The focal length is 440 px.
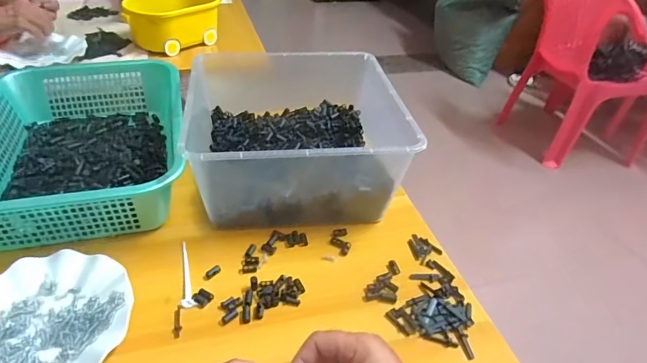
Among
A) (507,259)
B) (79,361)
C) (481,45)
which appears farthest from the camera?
(481,45)

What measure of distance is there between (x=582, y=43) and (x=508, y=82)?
68.7cm

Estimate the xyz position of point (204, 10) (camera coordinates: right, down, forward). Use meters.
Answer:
(-0.290, -0.415, 1.050)

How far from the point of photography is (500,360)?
0.479 meters

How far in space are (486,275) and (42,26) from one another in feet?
5.995

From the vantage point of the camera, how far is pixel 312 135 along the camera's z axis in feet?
2.366

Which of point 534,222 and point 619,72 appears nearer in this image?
point 619,72

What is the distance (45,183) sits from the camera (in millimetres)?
614

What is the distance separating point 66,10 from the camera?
1.247 meters

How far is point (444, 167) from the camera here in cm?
191.8

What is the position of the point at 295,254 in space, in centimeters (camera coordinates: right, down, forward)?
(-3.7, 9.5, 57.2)

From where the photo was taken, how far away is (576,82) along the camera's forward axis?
61.86 inches

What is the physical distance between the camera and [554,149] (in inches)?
65.33

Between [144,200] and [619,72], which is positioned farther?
[619,72]

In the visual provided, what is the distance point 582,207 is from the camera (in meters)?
1.613

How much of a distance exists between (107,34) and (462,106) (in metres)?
1.373

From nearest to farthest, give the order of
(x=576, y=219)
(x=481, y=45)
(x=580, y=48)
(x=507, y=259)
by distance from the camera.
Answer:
(x=580, y=48) → (x=576, y=219) → (x=507, y=259) → (x=481, y=45)

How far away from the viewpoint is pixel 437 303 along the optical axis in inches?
20.52

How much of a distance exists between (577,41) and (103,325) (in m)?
1.581

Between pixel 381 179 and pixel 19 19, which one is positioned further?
pixel 19 19

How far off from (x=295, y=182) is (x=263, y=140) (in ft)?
0.501

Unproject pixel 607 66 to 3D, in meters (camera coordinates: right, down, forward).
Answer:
(0.976, -0.399, 1.609)

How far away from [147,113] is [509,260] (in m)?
1.596
